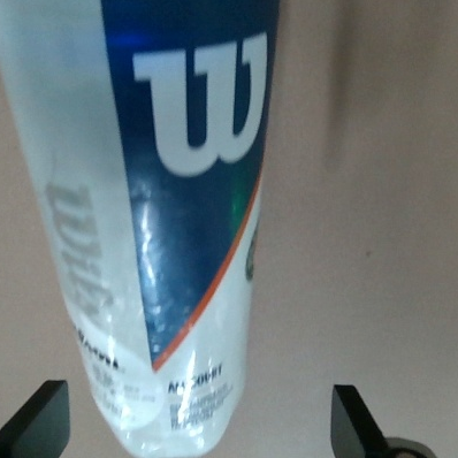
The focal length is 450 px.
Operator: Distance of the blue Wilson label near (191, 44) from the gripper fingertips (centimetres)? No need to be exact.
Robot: About 13 cm.
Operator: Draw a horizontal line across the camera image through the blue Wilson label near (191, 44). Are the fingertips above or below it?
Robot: Below.
